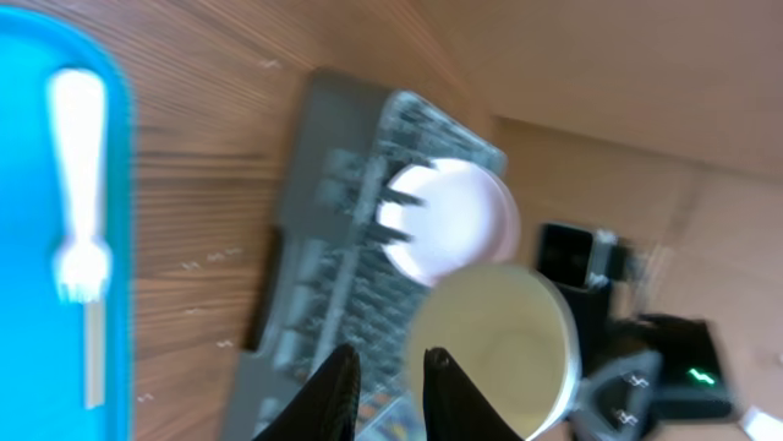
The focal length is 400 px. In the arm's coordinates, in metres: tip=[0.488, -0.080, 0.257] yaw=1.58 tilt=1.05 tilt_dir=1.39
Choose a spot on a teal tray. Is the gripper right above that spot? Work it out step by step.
Teal tray: at (44, 47)
Spot straight below the gripper: left of the picture
Gap right in the picture ≈ 0.053 m
Gap up in the picture ≈ 0.033 m
Picture right, in the arm's axes = (cos(yaw), sin(yaw)) = (cos(1.58), sin(1.58)) = (-0.009, 1.000)
Picture up, in the arm's axes = (-sin(yaw), cos(yaw)) = (-1.000, -0.009)
Move = gap right × picture right + gap up × picture up = 0.053 × (-0.009, 1.000) + 0.033 × (-1.000, -0.009) = (-0.033, 0.053) m
New position = tip + move = (0.488, -0.080) + (-0.033, 0.053) = (0.455, -0.027) m
Length of the move = √((-0.033)² + 0.053²) = 0.062 m
Lined up (within 0.02 m)? 0.062 ≥ 0.02, so no
